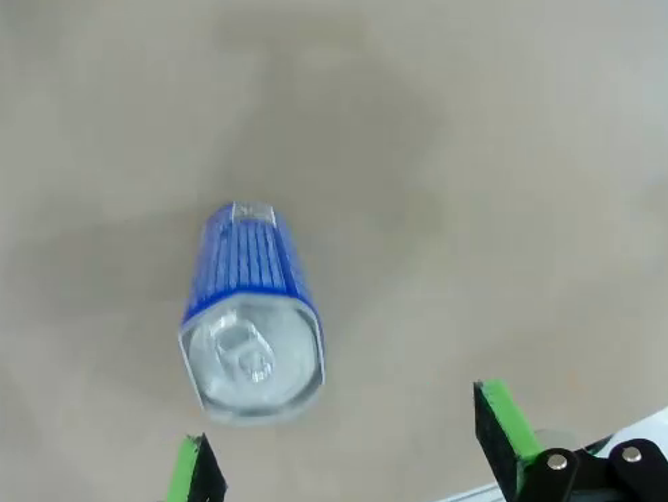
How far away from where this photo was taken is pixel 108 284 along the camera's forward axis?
0.924 feet

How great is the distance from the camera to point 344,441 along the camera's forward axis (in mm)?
353

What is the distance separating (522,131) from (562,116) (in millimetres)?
33

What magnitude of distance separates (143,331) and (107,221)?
75mm

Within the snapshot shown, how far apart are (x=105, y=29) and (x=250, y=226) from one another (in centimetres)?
14.2

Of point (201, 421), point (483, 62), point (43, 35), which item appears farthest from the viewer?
point (201, 421)

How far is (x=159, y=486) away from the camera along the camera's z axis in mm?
339

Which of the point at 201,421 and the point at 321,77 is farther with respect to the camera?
the point at 201,421

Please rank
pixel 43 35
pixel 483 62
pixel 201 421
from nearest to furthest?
pixel 43 35
pixel 483 62
pixel 201 421

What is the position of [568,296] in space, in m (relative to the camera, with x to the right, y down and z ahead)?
(0.182, 0.033, 0.347)

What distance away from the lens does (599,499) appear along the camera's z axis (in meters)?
0.09

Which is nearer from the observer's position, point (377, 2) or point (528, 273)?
point (377, 2)

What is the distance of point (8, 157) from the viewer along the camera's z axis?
0.24 m

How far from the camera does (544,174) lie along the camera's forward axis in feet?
1.02

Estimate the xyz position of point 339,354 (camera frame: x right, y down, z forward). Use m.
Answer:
(0.004, 0.070, 0.326)

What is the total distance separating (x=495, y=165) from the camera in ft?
0.99

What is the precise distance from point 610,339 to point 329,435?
0.25 m

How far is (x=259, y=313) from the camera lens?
0.516ft

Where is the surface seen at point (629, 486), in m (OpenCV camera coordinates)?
(0.065, 0.050, 0.084)

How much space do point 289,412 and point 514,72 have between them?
0.24 metres

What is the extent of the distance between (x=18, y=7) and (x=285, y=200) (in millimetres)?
203

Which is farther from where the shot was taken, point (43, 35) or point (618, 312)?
point (618, 312)

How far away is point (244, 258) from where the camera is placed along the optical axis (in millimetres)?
187
